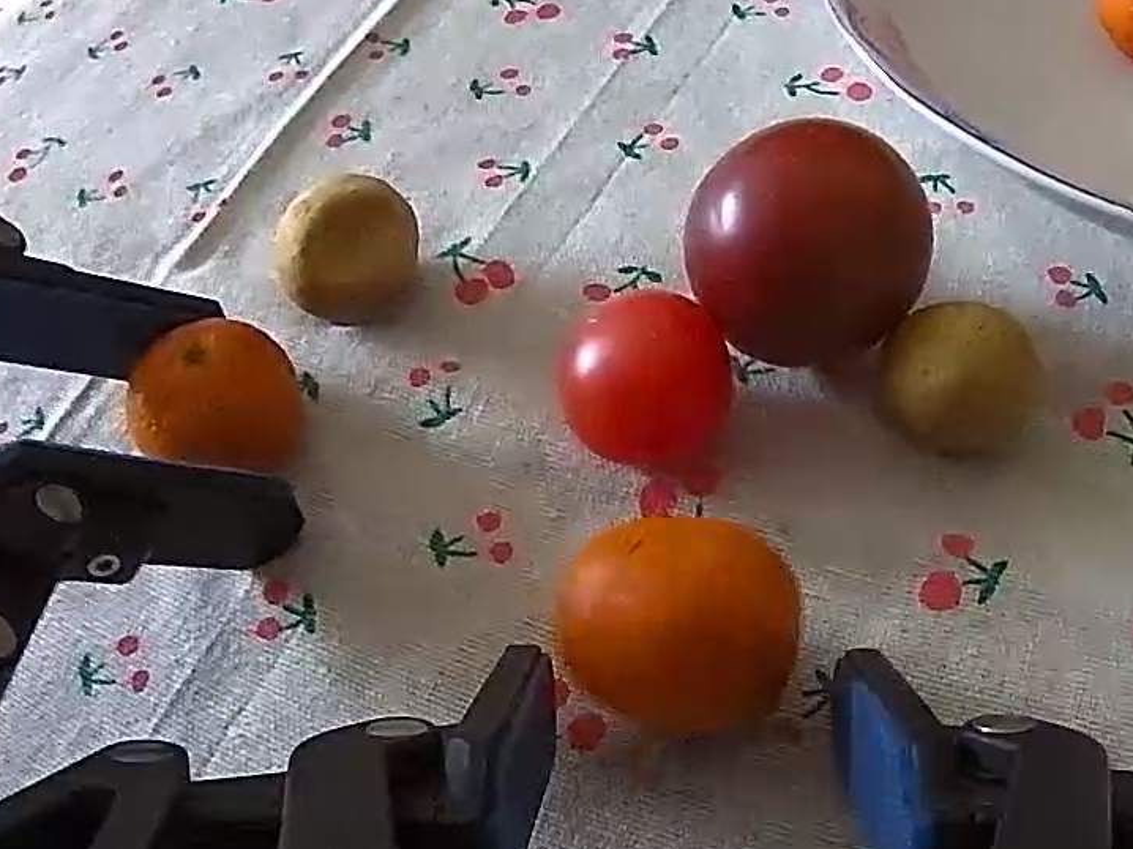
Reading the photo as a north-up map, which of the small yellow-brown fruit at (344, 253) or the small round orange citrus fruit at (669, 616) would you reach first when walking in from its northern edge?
the small yellow-brown fruit
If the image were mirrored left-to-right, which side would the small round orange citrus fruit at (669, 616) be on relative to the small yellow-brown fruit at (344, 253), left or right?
left
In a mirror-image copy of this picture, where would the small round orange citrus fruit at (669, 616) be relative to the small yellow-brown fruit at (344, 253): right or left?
left
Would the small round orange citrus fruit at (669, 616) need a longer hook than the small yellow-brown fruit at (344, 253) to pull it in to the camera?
no
